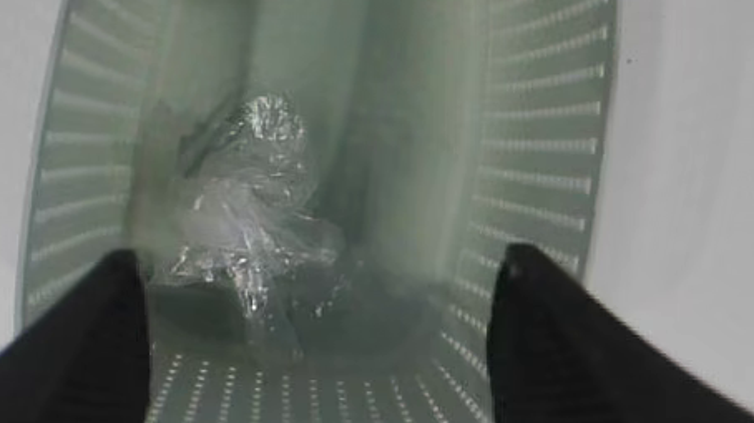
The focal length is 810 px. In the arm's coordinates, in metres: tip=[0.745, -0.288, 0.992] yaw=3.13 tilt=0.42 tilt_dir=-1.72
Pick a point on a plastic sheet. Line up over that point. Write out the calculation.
Plastic sheet: at (246, 214)
Where the gripper would land: (279, 169)
Error right in the picture ~ -0.012 m
Error up in the picture ~ -0.014 m
Picture right, in the arm's axes = (cos(yaw), sin(yaw)) = (cos(3.13), sin(3.13)) = (-1.000, 0.012)
Picture up, in the arm's axes = (-sin(yaw), cos(yaw)) = (-0.012, -1.000)
Move = error right * picture right + error up * picture up = -0.012 * (-1.000, 0.012) + (-0.014) * (-0.012, -1.000) = (0.012, 0.014) m
Goal = tip + move = (0.745, -0.288) + (0.012, 0.014) = (0.757, -0.274) m
Length of the move = sqrt(0.012**2 + 0.014**2) = 0.018 m
Lined up to begin with (within 0.02 m)? 0.018 < 0.02, so yes
